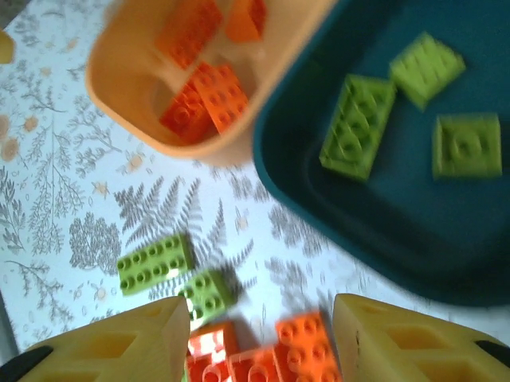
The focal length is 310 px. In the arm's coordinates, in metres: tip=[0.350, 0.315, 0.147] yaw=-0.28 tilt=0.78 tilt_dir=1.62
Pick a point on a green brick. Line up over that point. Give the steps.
Green brick: pixel (367, 99)
Where the gripper would land: (317, 293)
Error right in the image ≈ 0.046 m
Error up in the image ≈ 0.126 m
Image right, in the arm's axes = (cos(yaw), sin(yaw)) = (cos(-0.28), sin(-0.28)) = (0.961, -0.276)
Image up, in the arm's axes = (-sin(yaw), cos(yaw)) = (0.276, 0.961)
Move = error right * image right + error up * image up = 0.046 * (0.961, -0.276) + 0.126 * (0.276, 0.961) = (0.079, 0.108) m
Target = tip + move = (0.350, 0.315) + (0.079, 0.108) = (0.429, 0.423) m
Length of the move = sqrt(0.079^2 + 0.108^2) = 0.134 m
Already lined up (within 0.02 m)? 0.134 >= 0.02, so no
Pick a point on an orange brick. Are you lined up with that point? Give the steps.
Orange brick: pixel (304, 352)
Where the gripper would land: (317, 293)
Error right in the image ≈ -0.011 m
Error up in the image ≈ -0.035 m
Image right, in the arm's axes = (cos(yaw), sin(yaw)) = (cos(-0.28), sin(-0.28)) = (0.961, -0.276)
Image up, in the arm's axes = (-sin(yaw), cos(yaw)) = (0.276, 0.961)
Move = error right * image right + error up * image up = -0.011 * (0.961, -0.276) + (-0.035) * (0.276, 0.961) = (-0.020, -0.031) m
Target = tip + move = (0.350, 0.315) + (-0.020, -0.031) = (0.330, 0.284) m
Length of the move = sqrt((-0.020)^2 + (-0.031)^2) = 0.037 m
Lined up (within 0.02 m)? 0.037 >= 0.02, so no
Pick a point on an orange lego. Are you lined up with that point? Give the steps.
Orange lego: pixel (224, 97)
Where the gripper would land: (317, 293)
Error right in the image ≈ -0.056 m
Error up in the image ≈ 0.145 m
Image right, in the arm's axes = (cos(yaw), sin(yaw)) = (cos(-0.28), sin(-0.28)) = (0.961, -0.276)
Image up, in the arm's axes = (-sin(yaw), cos(yaw)) = (0.276, 0.961)
Move = error right * image right + error up * image up = -0.056 * (0.961, -0.276) + 0.145 * (0.276, 0.961) = (-0.014, 0.155) m
Target = tip + move = (0.350, 0.315) + (-0.014, 0.155) = (0.336, 0.470) m
Length of the move = sqrt((-0.014)^2 + 0.155^2) = 0.156 m
Lined up (within 0.02 m)? 0.156 >= 0.02, so no
